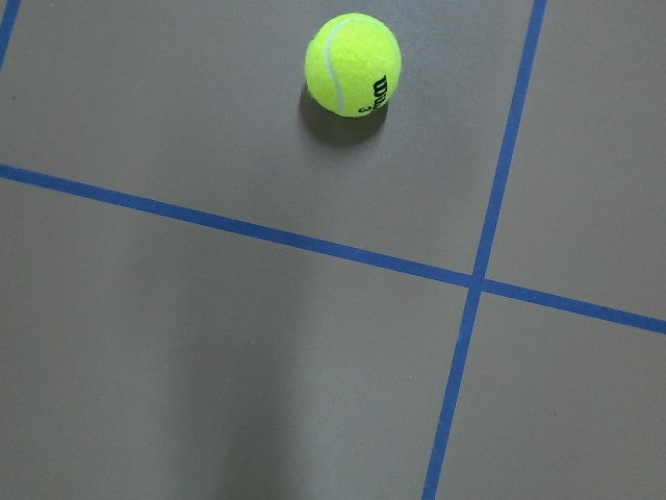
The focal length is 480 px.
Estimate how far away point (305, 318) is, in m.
0.368
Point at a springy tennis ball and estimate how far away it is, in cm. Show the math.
Position in the image: (352, 56)
Endpoints: (309, 43), (396, 86)
Apparent size = sqrt((396 - 309)**2 + (86 - 43)**2) = 97 px
Actual size ~ 6.6 cm
Depth = focal length * actual size / apparent size = 480 * 6.6 / 97 = 32.7 cm
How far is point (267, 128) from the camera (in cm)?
37.3
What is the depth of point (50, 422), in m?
0.360
